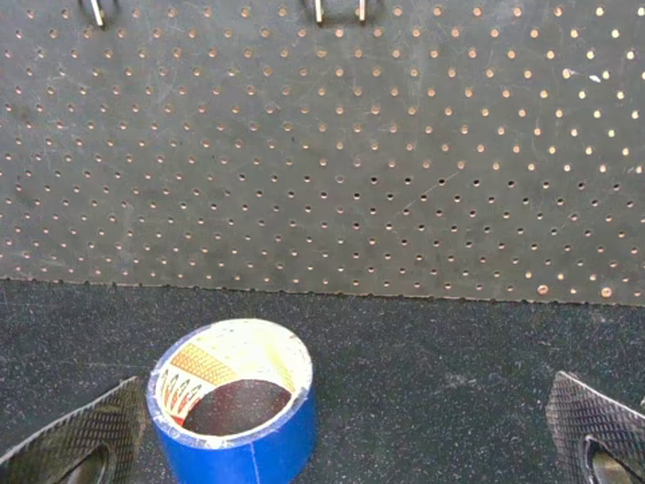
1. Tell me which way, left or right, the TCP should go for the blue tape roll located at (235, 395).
Left
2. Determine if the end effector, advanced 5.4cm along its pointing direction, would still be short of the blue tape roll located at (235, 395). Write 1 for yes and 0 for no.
1
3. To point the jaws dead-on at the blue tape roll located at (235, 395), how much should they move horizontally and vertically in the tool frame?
Left 7.6cm; down 15.1cm
